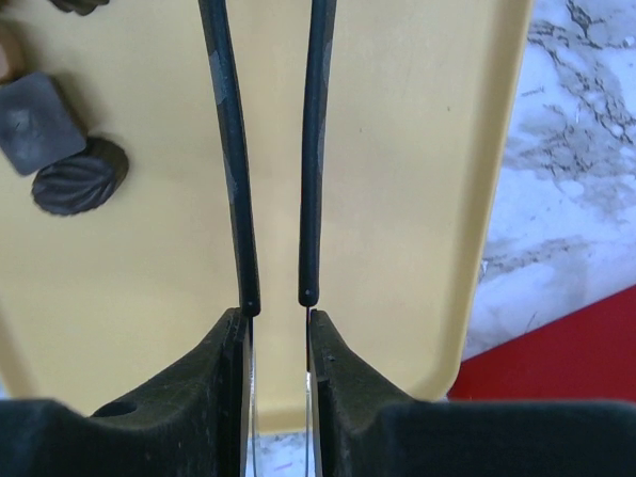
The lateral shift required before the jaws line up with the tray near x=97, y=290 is 8 cm left.
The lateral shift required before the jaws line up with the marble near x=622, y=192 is 16 cm right.
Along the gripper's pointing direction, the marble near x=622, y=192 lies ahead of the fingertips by 8 cm.
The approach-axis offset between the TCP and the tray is 4 cm.
